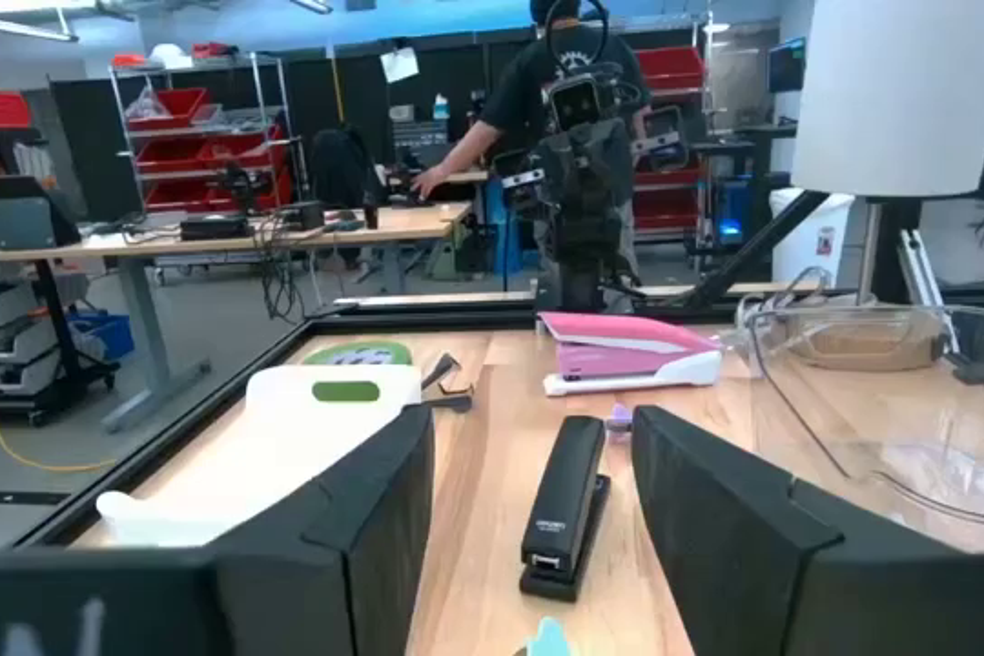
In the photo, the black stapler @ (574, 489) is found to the right of the gripper.
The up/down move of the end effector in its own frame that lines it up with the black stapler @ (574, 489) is 154 mm down.
